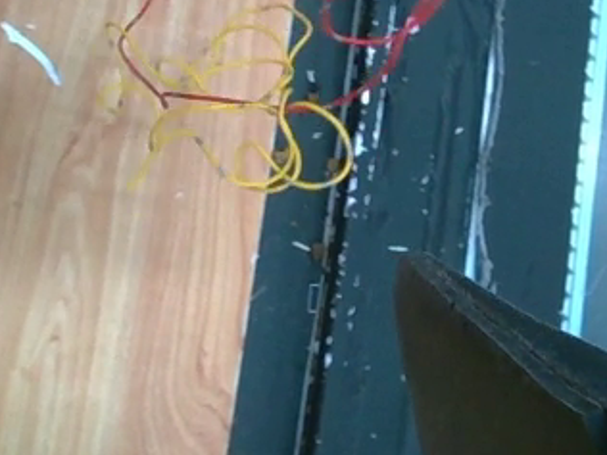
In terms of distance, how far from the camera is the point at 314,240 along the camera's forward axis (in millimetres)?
380

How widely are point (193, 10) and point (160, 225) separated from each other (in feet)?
0.311

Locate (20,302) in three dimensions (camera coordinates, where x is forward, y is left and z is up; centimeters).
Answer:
(32.6, 11.5, -3.0)

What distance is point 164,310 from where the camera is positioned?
1.146ft

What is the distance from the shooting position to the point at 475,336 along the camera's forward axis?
111 mm

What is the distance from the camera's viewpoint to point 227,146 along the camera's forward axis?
360 millimetres

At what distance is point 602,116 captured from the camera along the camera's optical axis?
431 mm

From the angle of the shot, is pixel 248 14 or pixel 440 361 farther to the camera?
pixel 248 14

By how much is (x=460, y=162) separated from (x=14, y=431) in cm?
23.2

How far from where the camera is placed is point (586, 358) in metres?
0.103

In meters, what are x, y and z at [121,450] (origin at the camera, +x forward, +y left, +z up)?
(0.342, 0.076, -0.092)

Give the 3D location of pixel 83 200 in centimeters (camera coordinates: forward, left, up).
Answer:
(33.6, 9.2, 1.1)

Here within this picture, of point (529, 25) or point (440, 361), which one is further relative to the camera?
point (529, 25)

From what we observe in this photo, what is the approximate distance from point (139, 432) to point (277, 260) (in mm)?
95

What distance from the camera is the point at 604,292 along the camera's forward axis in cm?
42.9

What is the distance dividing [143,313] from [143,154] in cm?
6.7

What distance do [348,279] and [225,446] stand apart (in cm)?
9.1

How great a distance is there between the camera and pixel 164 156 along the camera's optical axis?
34.9 centimetres

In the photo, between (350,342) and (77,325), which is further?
(350,342)

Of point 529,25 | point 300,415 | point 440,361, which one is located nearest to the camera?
point 440,361

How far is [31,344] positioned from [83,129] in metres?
0.090

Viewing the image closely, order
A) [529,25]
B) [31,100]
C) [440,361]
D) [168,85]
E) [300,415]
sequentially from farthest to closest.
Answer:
1. [529,25]
2. [300,415]
3. [168,85]
4. [31,100]
5. [440,361]

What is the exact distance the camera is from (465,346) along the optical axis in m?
0.114
